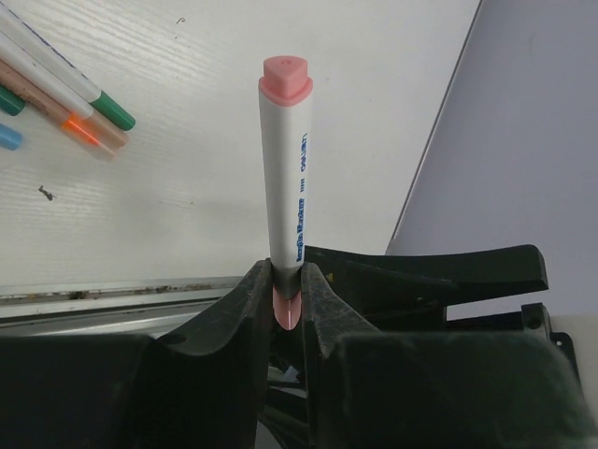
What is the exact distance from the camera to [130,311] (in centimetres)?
34.3

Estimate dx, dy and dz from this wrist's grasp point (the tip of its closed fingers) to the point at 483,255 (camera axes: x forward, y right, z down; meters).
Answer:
(0.023, 0.092, -0.004)

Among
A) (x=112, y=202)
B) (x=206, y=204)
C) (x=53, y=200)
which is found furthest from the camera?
(x=206, y=204)

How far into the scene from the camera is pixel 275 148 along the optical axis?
97 millimetres

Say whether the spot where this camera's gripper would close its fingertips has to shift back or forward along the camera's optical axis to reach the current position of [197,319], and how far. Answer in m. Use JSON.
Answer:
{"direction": "back", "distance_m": 0.061}

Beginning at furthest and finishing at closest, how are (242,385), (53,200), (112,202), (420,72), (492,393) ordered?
1. (420,72)
2. (112,202)
3. (53,200)
4. (242,385)
5. (492,393)

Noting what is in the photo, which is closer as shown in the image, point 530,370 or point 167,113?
point 530,370

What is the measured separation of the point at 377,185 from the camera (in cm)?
55.6

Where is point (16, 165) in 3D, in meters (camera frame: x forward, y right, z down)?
(0.234, -0.185, -0.042)

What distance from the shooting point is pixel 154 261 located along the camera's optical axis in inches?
13.09

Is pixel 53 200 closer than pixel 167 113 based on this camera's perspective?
Yes

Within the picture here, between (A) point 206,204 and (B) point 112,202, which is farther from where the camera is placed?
(A) point 206,204

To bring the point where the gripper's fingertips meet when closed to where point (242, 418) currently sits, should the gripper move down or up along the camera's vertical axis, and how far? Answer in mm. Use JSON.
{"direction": "down", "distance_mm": 22}

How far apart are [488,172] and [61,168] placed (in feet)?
1.996

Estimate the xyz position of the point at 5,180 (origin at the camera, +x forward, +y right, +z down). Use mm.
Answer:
(233, -191, -32)

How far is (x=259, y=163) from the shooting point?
378 millimetres

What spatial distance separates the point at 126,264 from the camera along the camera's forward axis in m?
0.314

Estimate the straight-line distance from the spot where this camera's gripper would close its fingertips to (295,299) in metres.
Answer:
0.015

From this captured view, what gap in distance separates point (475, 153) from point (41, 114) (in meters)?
0.617

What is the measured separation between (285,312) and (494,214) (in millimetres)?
560

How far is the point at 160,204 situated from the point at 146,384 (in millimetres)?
300

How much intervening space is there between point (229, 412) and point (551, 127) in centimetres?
66.9

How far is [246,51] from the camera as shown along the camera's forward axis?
12.61 inches

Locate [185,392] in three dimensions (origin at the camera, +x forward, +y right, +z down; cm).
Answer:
(4.9, -1.6, 2.2)

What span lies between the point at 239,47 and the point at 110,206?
172 mm

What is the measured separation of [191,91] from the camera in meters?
0.298

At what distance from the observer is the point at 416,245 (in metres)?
0.688
